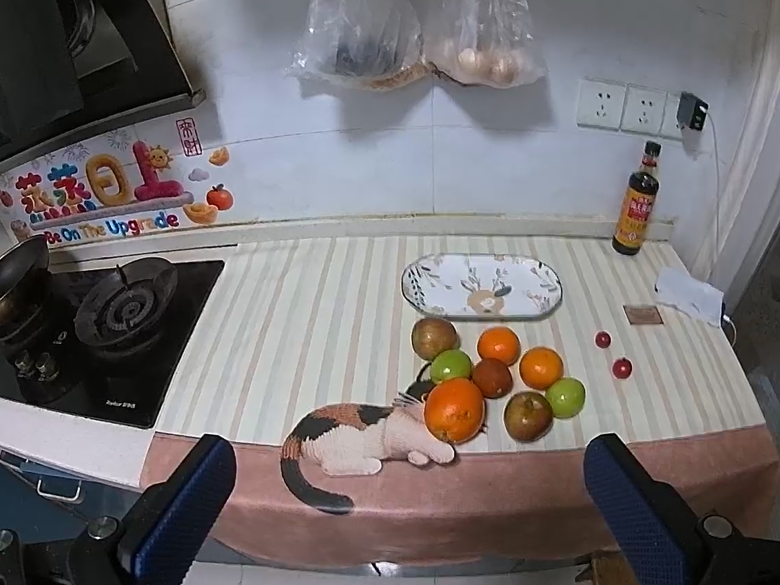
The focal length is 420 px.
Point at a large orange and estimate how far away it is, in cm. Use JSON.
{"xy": [453, 406], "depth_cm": 49.3}
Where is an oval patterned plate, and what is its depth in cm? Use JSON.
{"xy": [449, 284], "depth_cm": 72.5}
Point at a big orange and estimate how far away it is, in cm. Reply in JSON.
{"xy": [499, 344], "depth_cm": 58.5}
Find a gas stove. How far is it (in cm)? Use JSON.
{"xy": [101, 340], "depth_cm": 63.1}
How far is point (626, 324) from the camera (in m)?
0.651
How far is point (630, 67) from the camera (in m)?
0.564
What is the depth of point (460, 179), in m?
0.760
